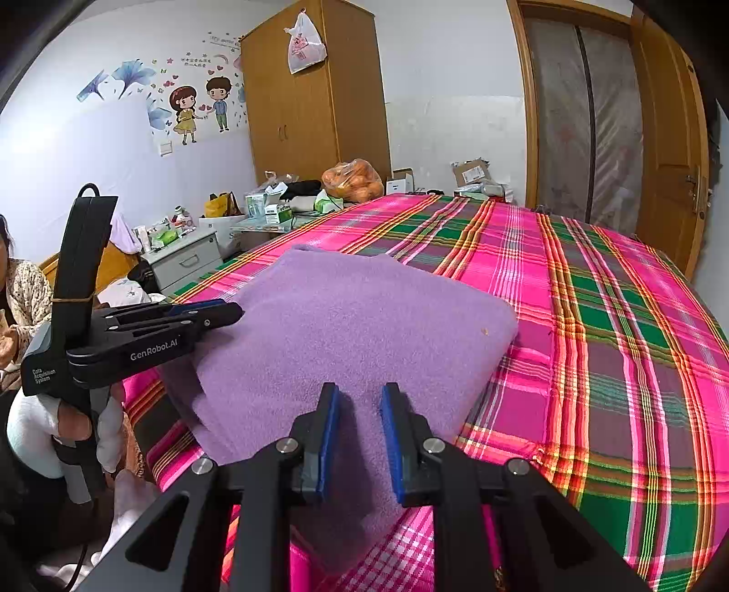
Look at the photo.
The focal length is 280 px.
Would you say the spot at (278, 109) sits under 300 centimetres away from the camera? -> yes
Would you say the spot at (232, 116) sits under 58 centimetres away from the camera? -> no
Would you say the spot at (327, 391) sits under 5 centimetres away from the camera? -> no
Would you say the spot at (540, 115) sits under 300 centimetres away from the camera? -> yes
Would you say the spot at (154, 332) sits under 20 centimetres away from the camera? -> yes
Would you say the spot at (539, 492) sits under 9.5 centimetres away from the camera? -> yes
